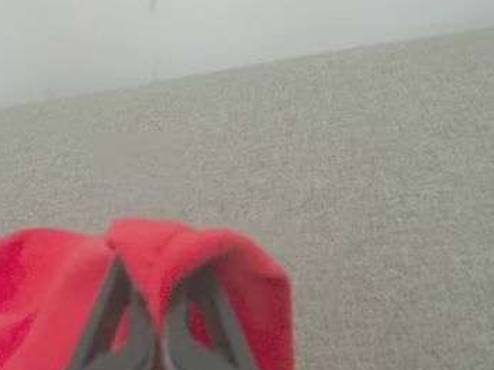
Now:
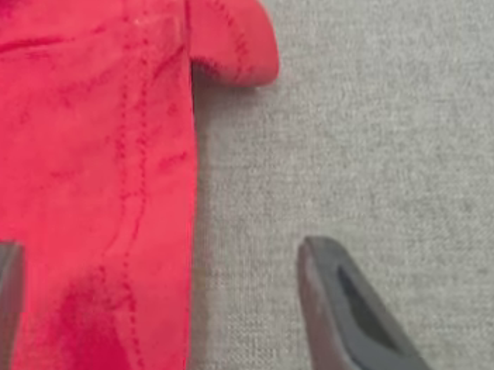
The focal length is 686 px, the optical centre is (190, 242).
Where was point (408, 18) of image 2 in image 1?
[482, 239]
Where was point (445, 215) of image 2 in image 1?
out of view
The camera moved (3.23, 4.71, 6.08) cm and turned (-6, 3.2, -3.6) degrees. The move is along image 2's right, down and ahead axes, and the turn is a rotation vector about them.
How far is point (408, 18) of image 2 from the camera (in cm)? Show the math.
In image 1: (482, 239)
Lens distortion: small
With the camera's turn undone = (482, 239) rotated by (6, -3.2, 3.6) degrees = (441, 185)
Disparity in y = 185 − 18 = 167 px
Pixels from centre = 185 − 242 = -57 px
Depth = (focal length × move down − pixels from centre × move ahead) / disparity = (686 × 4.71 − (-57) × 6.08) / 167 = (3231.06 − (-346.56)) / 167 = 3577.62 / 167 = 21.4 cm
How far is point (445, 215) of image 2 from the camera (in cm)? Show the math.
In image 1: out of view, so can't triangulate
Estimated depth ≈ 16.2 cm
